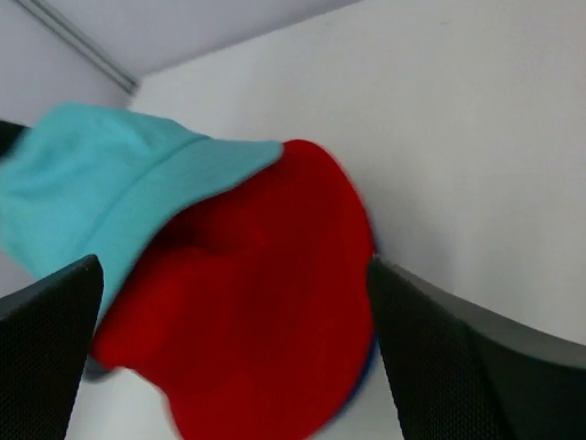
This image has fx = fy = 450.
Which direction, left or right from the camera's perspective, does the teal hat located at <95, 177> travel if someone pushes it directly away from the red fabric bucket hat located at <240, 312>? Left.
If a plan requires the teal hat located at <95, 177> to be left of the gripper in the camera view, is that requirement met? Yes.
